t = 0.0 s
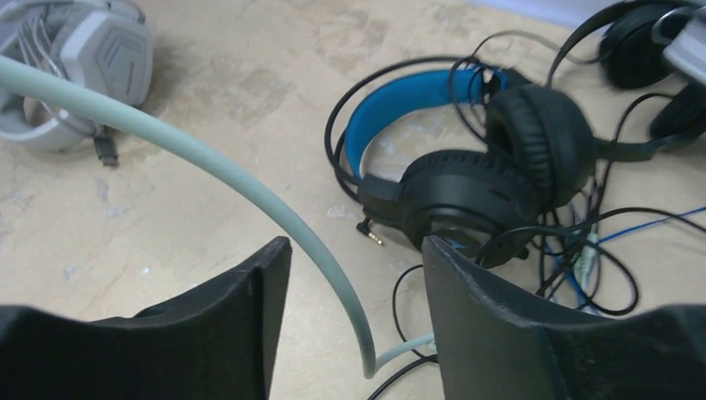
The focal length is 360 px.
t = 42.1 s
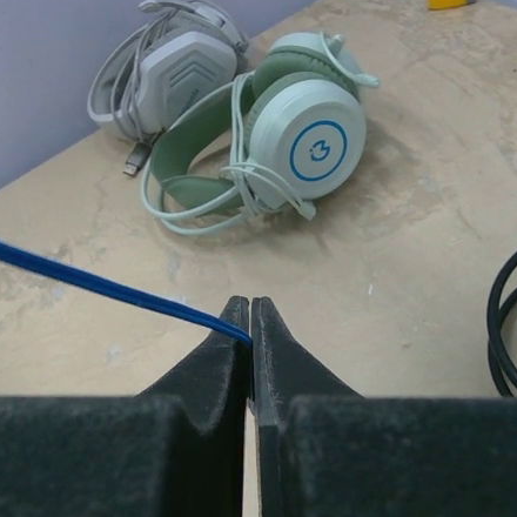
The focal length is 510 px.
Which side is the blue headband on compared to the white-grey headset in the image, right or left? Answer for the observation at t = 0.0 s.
Right.
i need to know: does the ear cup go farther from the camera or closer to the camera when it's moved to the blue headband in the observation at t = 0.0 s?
Farther.
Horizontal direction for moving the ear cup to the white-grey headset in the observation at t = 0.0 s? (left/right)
Left.
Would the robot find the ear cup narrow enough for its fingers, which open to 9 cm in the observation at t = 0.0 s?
Yes.
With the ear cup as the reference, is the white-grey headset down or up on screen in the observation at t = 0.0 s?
Up.
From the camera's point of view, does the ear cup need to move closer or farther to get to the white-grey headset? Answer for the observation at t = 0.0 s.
Farther.
